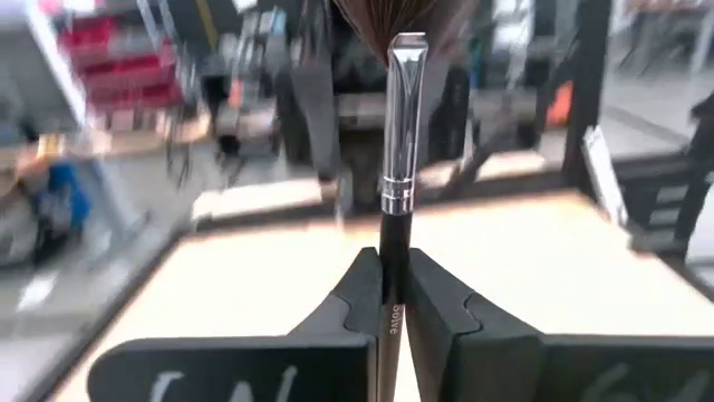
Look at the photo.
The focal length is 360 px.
Operator: Give the range difference of the point at (x=573, y=55) relative to the black-handled brush at (x=402, y=134). Use mm. No need to be exact. Answer in a sentence.
Robot: Taking the black-handled brush at (x=402, y=134) as the reference, the point at (x=573, y=55) is farther away by 457 mm.
Operator: What's the distance to the point at (x=42, y=232) from the camera position? Use mm. No need to be exact. Answer in a sentence.
Robot: From the viewpoint of this photo, the point at (x=42, y=232) is 2613 mm away.
Operator: The point at (x=368, y=84) is how far from the camera? Use mm. No need to be exact. Answer in a sentence.
Robot: The point at (x=368, y=84) has a depth from the camera of 202 mm.
Operator: The point at (x=613, y=283) — depth? Use mm. No need to be exact. Answer in a sentence.
Robot: The depth at the point at (x=613, y=283) is 433 mm.
Operator: If you stretched a string from the black-handled brush at (x=402, y=134) straight to the point at (x=66, y=210), how long would it be? Use mm. No need to be exact. Reply in plain English.
Robot: Straight-line distance, the black-handled brush at (x=402, y=134) to the point at (x=66, y=210): 3589 mm.
Operator: I'm trying to tell which is farther from the camera, the point at (x=66, y=210) or the point at (x=635, y=32). Answer in a sentence.
Robot: For the point at (x=66, y=210) versus the point at (x=635, y=32), the deeper object is the point at (x=635, y=32).
